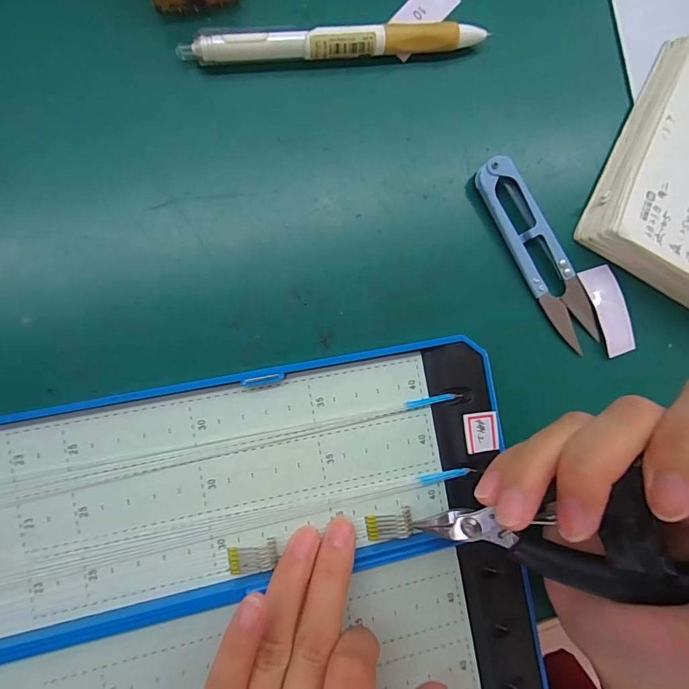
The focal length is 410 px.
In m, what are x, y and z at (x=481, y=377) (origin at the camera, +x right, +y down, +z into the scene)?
(0.063, 0.015, 0.191)

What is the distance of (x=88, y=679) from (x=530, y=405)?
8.77 inches

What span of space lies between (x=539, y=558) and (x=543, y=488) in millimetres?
36

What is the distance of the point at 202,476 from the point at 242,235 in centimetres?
10.7

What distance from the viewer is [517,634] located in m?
0.19

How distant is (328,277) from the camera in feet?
0.63

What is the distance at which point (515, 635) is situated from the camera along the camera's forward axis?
187mm

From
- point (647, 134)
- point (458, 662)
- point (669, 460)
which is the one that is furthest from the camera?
point (647, 134)

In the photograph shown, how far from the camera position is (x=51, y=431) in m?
0.17

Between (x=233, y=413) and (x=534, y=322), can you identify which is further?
(x=534, y=322)

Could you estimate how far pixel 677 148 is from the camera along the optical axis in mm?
206

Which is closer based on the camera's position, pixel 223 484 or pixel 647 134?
pixel 223 484

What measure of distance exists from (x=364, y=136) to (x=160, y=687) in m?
0.26

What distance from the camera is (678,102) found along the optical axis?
20.9cm

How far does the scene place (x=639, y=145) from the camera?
0.21m

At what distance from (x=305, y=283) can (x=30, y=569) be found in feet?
0.53

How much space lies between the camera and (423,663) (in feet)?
0.61

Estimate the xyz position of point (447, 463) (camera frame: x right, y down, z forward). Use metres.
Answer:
(0.047, 0.055, 0.191)

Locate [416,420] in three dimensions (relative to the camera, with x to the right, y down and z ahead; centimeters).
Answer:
(3.3, 3.5, 19.1)

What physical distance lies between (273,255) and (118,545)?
0.456ft

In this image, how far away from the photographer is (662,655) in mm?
122

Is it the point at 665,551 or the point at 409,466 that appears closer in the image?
the point at 665,551

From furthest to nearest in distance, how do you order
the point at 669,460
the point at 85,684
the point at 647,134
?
the point at 647,134 > the point at 85,684 > the point at 669,460
